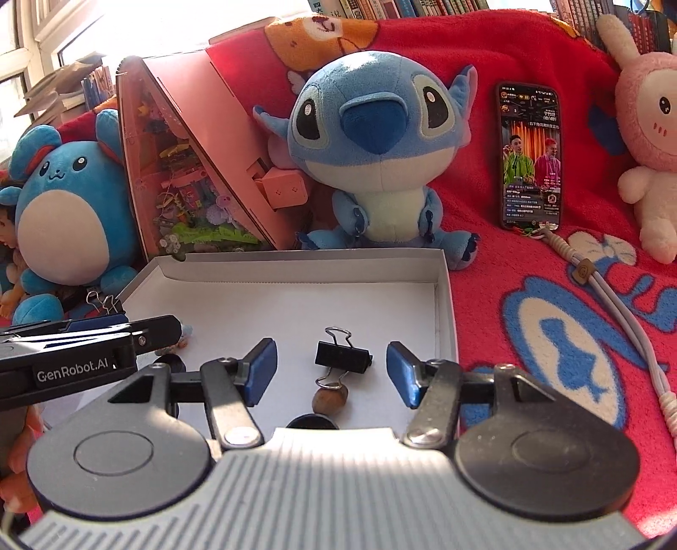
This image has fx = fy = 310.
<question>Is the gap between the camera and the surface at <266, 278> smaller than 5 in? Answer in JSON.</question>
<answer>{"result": false}</answer>
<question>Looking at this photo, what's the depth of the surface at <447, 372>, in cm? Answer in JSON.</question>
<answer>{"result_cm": 8.6}</answer>
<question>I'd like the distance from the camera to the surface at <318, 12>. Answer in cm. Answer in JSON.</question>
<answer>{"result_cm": 27.5}</answer>
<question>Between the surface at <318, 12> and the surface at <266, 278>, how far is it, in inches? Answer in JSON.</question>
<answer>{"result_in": 12.1}</answer>
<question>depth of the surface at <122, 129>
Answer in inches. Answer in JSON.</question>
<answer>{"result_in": 8.6}</answer>
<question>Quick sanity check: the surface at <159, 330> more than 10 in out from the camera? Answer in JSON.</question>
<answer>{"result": false}</answer>
